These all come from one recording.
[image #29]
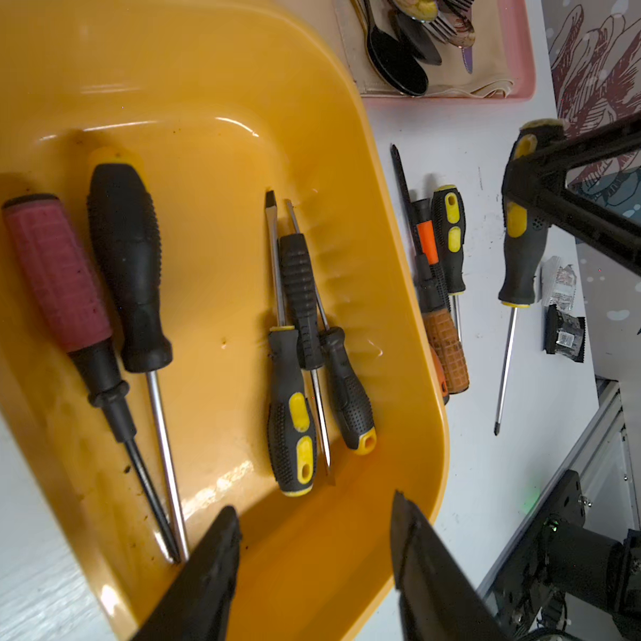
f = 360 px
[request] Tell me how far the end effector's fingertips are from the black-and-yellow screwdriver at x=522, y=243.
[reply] 0.137 meters
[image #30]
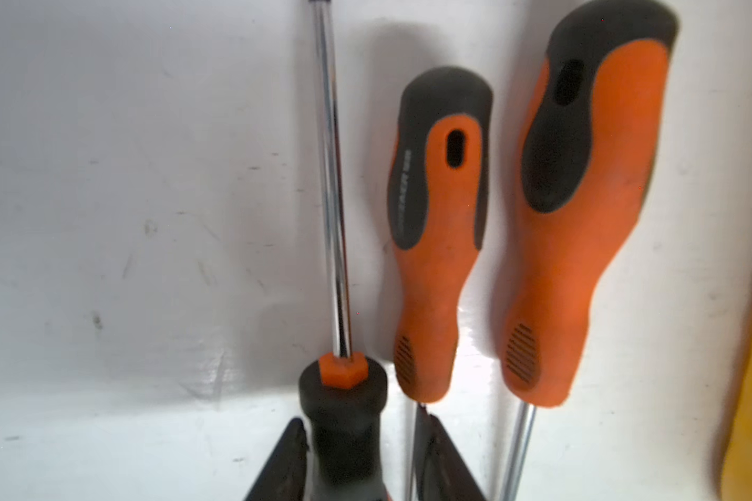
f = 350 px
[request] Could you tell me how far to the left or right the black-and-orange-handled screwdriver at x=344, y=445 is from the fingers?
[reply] left: 0.004 meters
